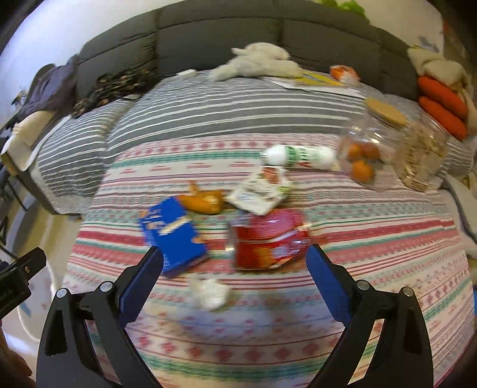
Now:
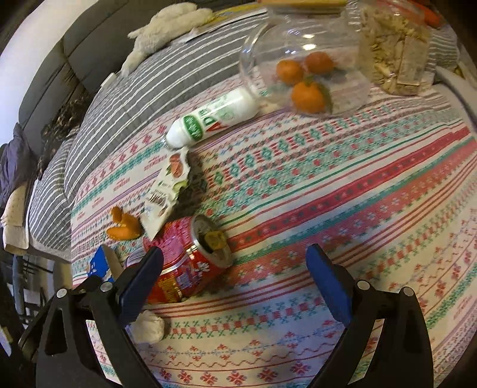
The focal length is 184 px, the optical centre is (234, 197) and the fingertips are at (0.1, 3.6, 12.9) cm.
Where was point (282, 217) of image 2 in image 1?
[338, 233]
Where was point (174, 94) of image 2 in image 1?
[265, 122]
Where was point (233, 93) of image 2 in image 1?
[326, 149]
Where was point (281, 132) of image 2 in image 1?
[343, 186]
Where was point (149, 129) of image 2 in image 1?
[239, 137]
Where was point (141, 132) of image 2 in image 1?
[228, 135]
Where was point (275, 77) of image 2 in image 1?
[348, 150]
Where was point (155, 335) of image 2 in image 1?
[218, 301]
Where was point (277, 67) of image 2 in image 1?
[350, 145]
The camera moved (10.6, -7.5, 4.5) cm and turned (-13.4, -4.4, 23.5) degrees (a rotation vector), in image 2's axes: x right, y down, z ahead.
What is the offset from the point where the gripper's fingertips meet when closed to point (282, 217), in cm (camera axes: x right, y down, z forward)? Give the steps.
Match in image 1: (338, 233)
Lens distortion: too large to triangulate
Depth by eye ~ 14.6 cm
Right of the camera = (x - centre x) * depth / focal length = (282 - 234) * 14.6 / 184 = 3.8 cm
Down from the camera = (y - centre y) * depth / focal length = (217 - 197) * 14.6 / 184 = 1.6 cm
From the fingertips = (right, down, depth) - fingertips = (3.8, 1.6, 14.6) - (0.1, 3.6, 12.9) = (3.7, -2.0, 1.7) cm
Between the fingers? no
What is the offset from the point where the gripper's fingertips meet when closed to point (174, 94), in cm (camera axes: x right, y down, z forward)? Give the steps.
Match in image 1: (265, 122)
Lens distortion: too large to triangulate
Depth by eye ~ 25.2 cm
Right of the camera ~ -9.8 cm
Down from the camera ~ -16.7 cm
From the fingertips = (right, down, depth) - fingertips = (-9.8, -16.7, 25.2) - (0.1, 3.6, 12.9) = (-9.9, -20.3, 12.3) cm
Between the fingers? no
